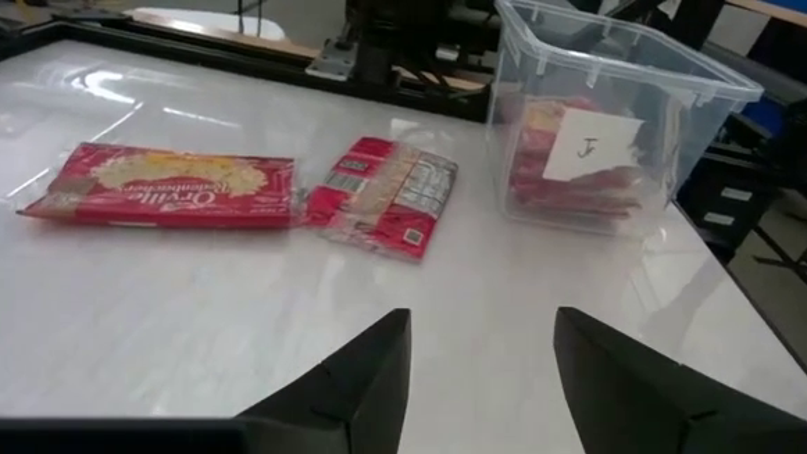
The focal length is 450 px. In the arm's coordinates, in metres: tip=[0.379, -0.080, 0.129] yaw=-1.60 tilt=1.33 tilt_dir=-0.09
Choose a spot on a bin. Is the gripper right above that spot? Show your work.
Bin: pixel (603, 125)
Spot straight below the gripper: below the picture
Error right in the picture ~ 0.117 m
Error up in the picture ~ 0.256 m
Picture right, in the arm's axes = (cos(yaw), sin(yaw)) = (cos(-1.60), sin(-1.60)) = (-0.029, -1.000)
Picture up, in the arm's axes = (-sin(yaw), cos(yaw)) = (1.000, -0.029)
Move = error right * picture right + error up * picture up = 0.117 * (-0.029, -1.000) + 0.256 * (1.000, -0.029) = (0.253, -0.124) m
Goal = tip + move = (0.379, -0.080) + (0.253, -0.124) = (0.632, -0.204) m
Length of the move = sqrt(0.253**2 + (-0.124)**2) = 0.282 m
Lined up (within 0.02 m)? 0.282 >= 0.02, so no
